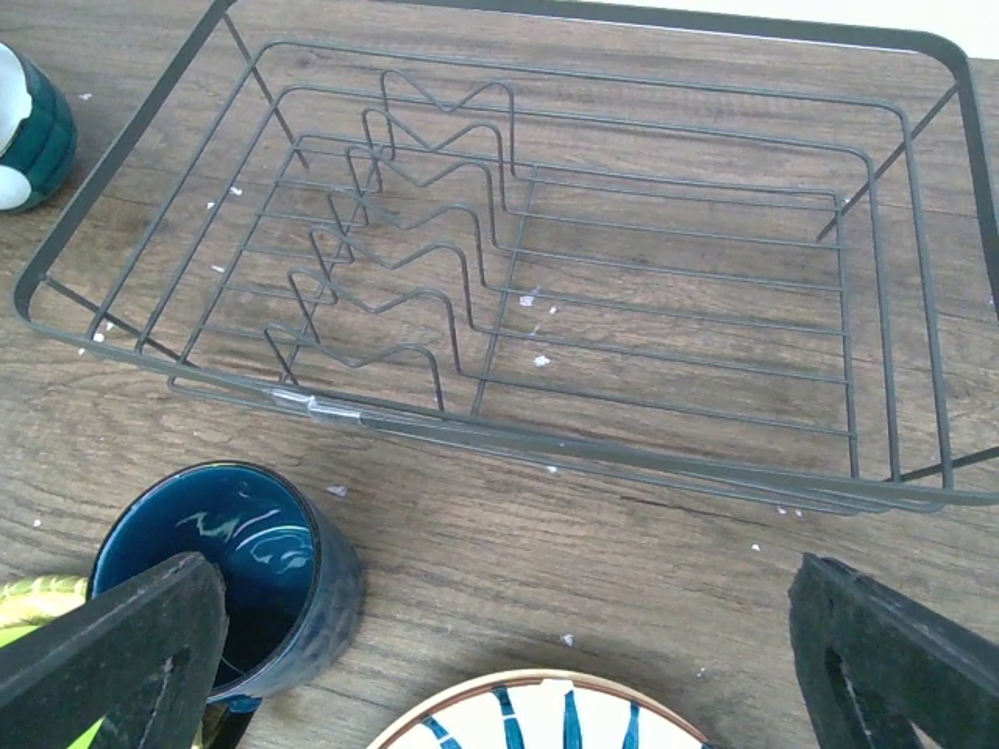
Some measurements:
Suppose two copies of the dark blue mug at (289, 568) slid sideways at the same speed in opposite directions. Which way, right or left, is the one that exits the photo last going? Right
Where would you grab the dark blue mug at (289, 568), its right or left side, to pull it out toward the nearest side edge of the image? Left
